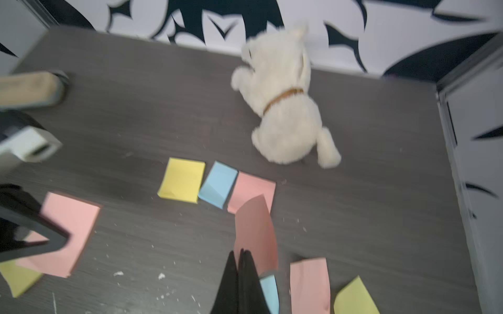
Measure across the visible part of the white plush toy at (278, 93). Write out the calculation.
Physical size ≈ 23.3 cm
Endpoints: (263, 33), (296, 160)
Size in the image = sqrt((296 - 263)^2 + (160 - 33)^2) = 131 px
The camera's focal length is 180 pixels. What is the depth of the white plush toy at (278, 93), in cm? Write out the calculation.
Depth = focal length * physical size / size in the image = 180 * 23.3 / 131 = 32.0 cm
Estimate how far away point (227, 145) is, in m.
0.390
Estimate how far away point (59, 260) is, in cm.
19.8
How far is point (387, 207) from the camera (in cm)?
33.3
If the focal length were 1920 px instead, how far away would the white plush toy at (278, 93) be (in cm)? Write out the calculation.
Depth = focal length * physical size / size in the image = 1920 * 23.3 / 131 = 341.5 cm
